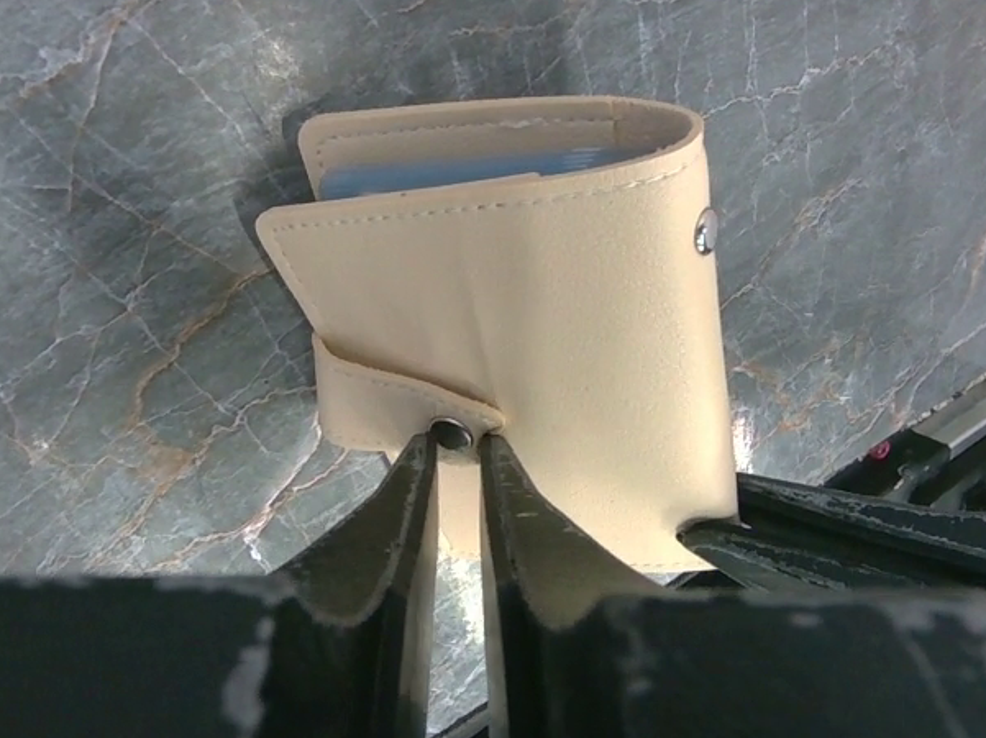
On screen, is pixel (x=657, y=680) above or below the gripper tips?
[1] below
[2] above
1
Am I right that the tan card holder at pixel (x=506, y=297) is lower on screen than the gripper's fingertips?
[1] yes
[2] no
2
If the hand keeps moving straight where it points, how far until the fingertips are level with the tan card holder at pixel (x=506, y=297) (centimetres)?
0.6 centimetres
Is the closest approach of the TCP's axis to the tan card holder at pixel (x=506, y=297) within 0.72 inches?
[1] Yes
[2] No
2
